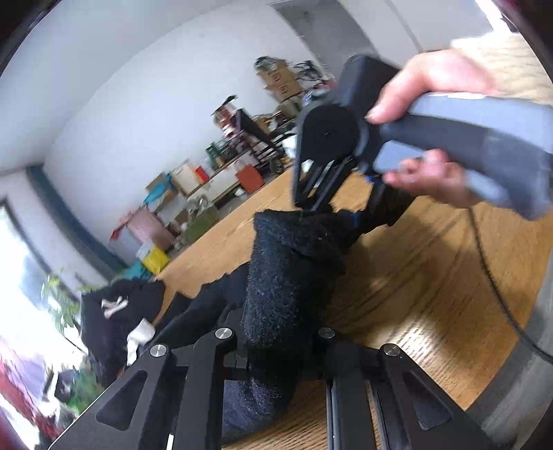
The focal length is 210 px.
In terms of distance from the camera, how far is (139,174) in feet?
7.69

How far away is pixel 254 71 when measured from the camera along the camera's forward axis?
7.376 ft

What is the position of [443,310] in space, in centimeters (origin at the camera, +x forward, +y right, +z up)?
(14.7, 16.2, -7.0)

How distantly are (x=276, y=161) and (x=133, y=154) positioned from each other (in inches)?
74.59

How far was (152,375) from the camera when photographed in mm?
51

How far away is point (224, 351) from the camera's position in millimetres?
74

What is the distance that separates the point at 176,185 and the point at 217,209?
22.44 inches

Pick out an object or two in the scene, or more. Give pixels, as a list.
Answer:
- black fleecy garment [286, 277]

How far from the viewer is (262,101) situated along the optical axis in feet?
8.03

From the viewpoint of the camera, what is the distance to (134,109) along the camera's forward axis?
198.7cm

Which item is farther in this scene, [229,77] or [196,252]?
[229,77]

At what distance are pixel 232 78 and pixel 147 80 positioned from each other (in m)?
1.18

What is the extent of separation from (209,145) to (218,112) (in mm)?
666

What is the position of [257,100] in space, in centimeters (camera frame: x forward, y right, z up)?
(242.8, -22.1, 181.2)

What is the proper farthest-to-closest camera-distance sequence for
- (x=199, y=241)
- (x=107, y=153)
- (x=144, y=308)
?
1. (x=107, y=153)
2. (x=199, y=241)
3. (x=144, y=308)

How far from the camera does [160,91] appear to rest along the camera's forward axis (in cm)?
200.4

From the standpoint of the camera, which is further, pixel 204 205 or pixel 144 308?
pixel 204 205

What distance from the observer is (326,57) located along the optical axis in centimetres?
272.9
